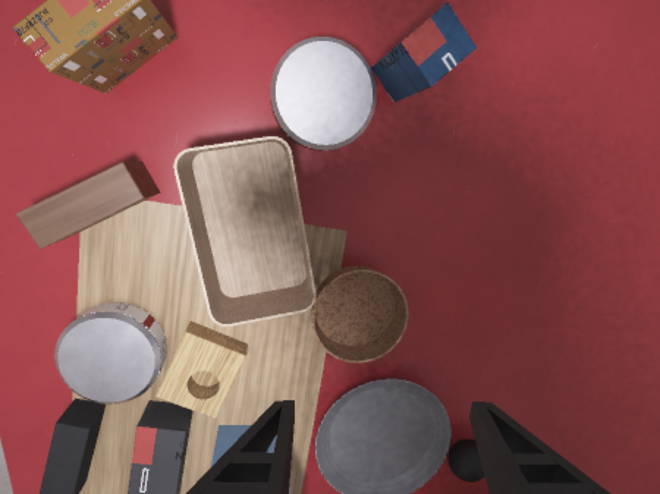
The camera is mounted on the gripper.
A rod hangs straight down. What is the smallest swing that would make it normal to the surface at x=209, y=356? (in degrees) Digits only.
0

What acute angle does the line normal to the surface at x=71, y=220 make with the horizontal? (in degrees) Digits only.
90

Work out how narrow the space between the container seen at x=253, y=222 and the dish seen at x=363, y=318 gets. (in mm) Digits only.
10

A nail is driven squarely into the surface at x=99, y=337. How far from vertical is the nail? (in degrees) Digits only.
0

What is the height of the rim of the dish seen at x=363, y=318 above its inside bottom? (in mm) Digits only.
29

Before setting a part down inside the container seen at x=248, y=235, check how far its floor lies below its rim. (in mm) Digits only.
73

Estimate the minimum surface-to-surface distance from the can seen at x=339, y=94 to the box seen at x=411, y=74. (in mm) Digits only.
7

